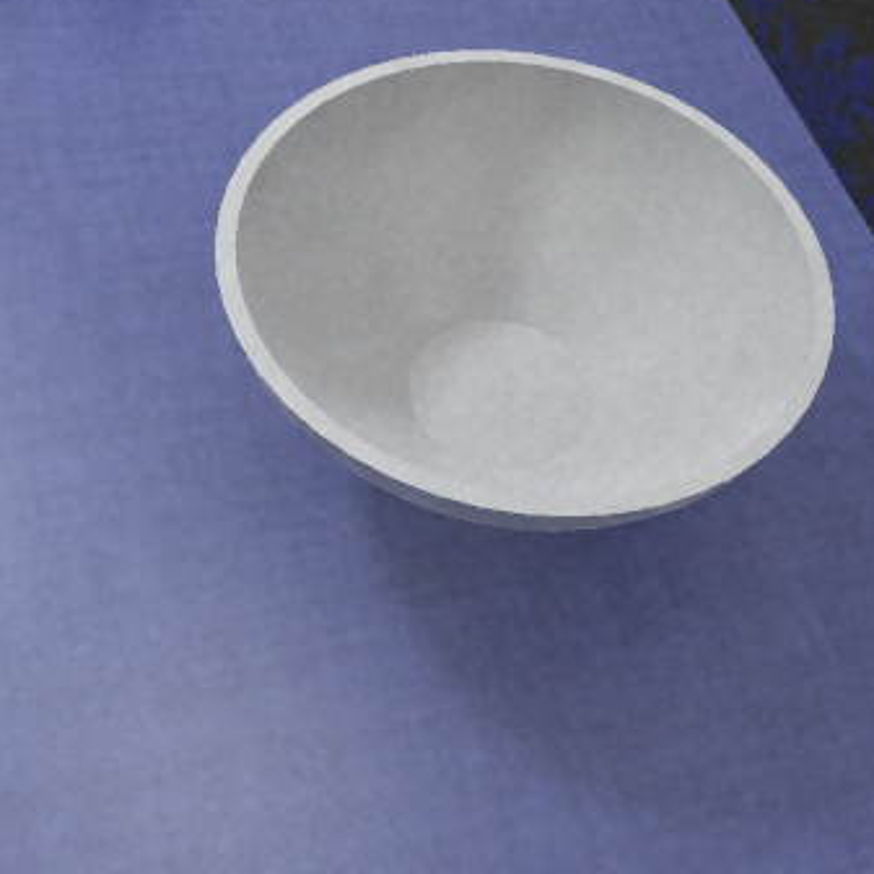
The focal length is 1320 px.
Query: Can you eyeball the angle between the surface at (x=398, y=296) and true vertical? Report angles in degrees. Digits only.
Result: 48
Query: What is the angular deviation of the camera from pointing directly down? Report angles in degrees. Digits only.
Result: 36
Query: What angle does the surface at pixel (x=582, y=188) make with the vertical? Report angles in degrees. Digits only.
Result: 40
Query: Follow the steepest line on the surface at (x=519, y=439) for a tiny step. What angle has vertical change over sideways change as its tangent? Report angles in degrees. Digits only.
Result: 0
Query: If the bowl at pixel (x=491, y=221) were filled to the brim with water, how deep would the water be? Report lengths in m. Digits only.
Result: 0.057
